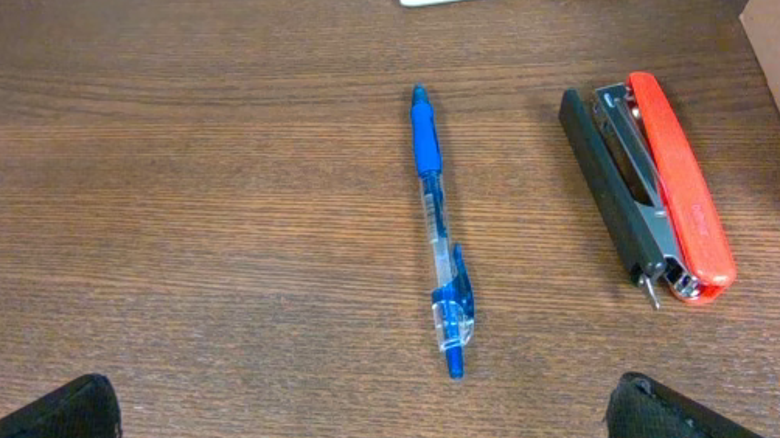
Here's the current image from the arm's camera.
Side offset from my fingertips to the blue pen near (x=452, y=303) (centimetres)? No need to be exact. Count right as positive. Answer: +3
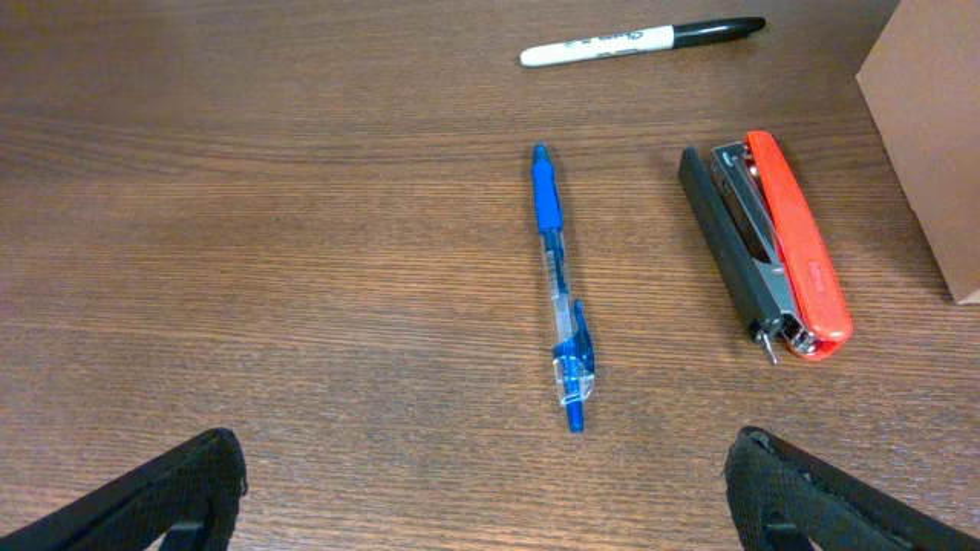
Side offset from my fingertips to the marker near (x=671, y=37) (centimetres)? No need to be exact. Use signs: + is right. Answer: +10
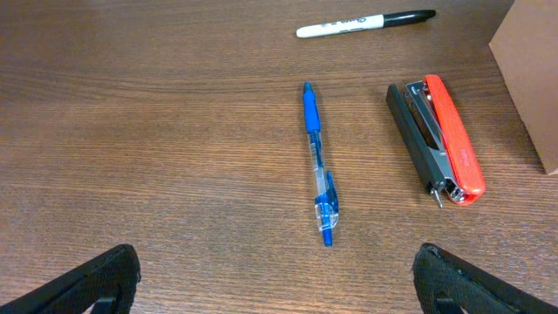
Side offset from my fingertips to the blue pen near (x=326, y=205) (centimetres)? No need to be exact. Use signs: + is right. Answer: +3
